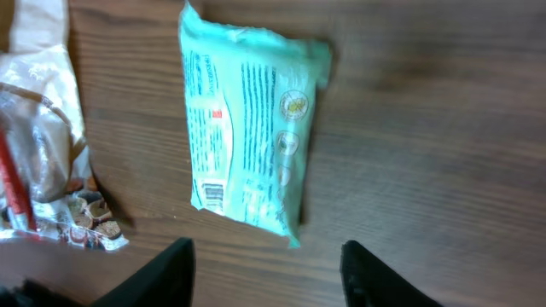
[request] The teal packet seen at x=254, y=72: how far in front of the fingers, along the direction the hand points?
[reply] 0.051 m
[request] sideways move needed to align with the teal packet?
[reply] left: 0.007 m
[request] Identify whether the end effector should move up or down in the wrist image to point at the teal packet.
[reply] up
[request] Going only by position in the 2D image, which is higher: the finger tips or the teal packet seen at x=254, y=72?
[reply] the teal packet seen at x=254, y=72
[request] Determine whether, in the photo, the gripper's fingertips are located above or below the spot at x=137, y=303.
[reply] above
